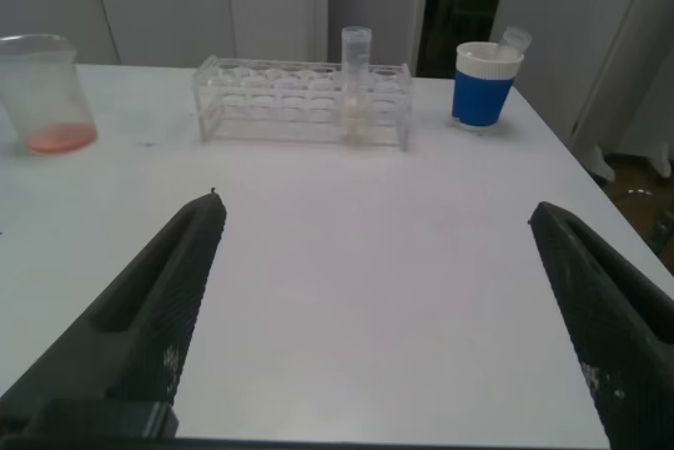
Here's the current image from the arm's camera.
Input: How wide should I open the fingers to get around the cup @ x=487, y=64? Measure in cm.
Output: 6.4cm
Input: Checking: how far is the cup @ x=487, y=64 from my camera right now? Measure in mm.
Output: 453mm
